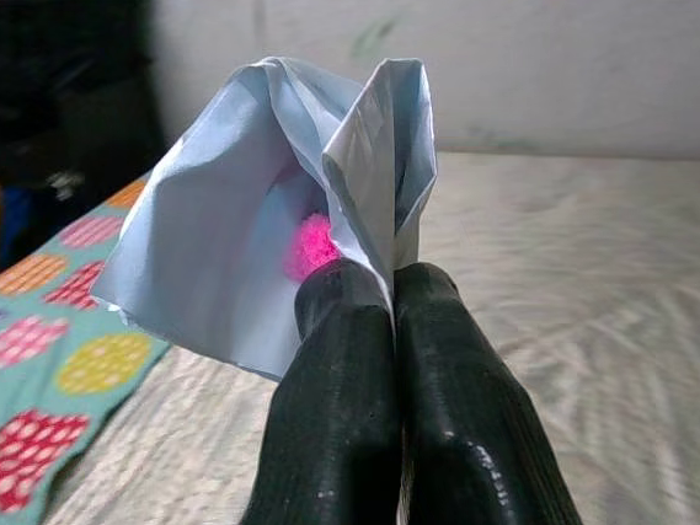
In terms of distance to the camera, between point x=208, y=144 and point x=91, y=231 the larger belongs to point x=91, y=231.
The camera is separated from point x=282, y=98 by 11 cm.
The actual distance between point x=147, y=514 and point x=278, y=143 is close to 55 cm.
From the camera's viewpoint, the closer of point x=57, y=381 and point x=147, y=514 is point x=147, y=514.
